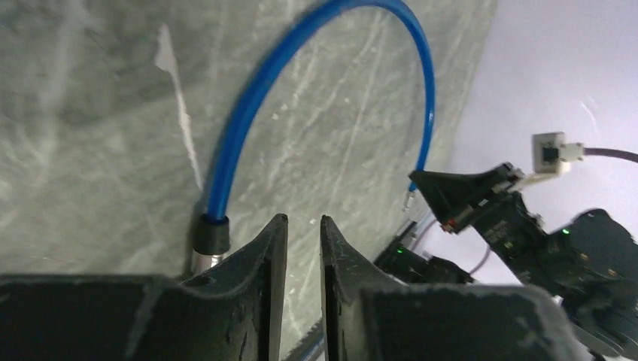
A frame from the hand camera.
> What's the depth of pixel (375,80) in this frame?
333 mm.
> Pixel (208,23) further away than pixel (533,252)?
No.
> How far does the camera sit from pixel (171,274)?
223 mm.
> Can you measure pixel (171,274) to pixel (420,184)?
326 mm.
> Work out how far pixel (318,50) is from the camera's viewpoint.
246 mm.
> Between pixel (420,184) and pixel (309,107), what's closest to the camera?
Pixel (309,107).
